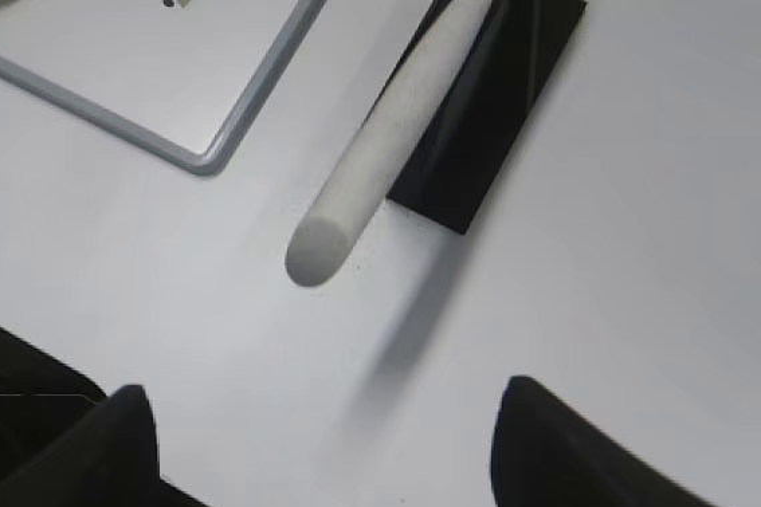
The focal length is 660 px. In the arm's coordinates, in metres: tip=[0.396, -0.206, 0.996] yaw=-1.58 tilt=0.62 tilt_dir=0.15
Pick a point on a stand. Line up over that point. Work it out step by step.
Stand: pixel (493, 121)
Spot straight below the gripper: (369, 426)
Error right in the picture ≈ 0.068 m
Error up in the picture ≈ 0.156 m
Picture right, in the arm's axes = (cos(yaw), sin(yaw)) = (cos(-1.58), sin(-1.58)) = (-0.009, -1.000)
Picture up, in the arm's axes = (-sin(yaw), cos(yaw)) = (1.000, -0.009)
Move = error right × picture right + error up × picture up = 0.068 × (-0.009, -1.000) + 0.156 × (1.000, -0.009) = (0.155, -0.069) m
Target = tip + move = (0.396, -0.206) + (0.155, -0.069) = (0.551, -0.275) m
Length of the move = √(0.155² + (-0.069)²) = 0.170 m
Lined up before moving (within 0.02 m)? 0.170 ≥ 0.02, so no
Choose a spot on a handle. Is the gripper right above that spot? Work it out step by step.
Handle: pixel (379, 149)
Spot straight below the gripper: (369, 426)
Error right in the picture ≈ 0.010 m
Error up in the picture ≈ 0.083 m
Picture right, in the arm's axes = (cos(yaw), sin(yaw)) = (cos(-1.58), sin(-1.58)) = (-0.009, -1.000)
Picture up, in the arm's axes = (-sin(yaw), cos(yaw)) = (1.000, -0.009)
Move = error right × picture right + error up × picture up = 0.010 × (-0.009, -1.000) + 0.083 × (1.000, -0.009) = (0.083, -0.011) m
Target = tip + move = (0.396, -0.206) + (0.083, -0.011) = (0.479, -0.217) m
Length of the move = √(0.083² + (-0.011)²) = 0.084 m
Lined up (within 0.02 m)? 0.084 ≥ 0.02, so no
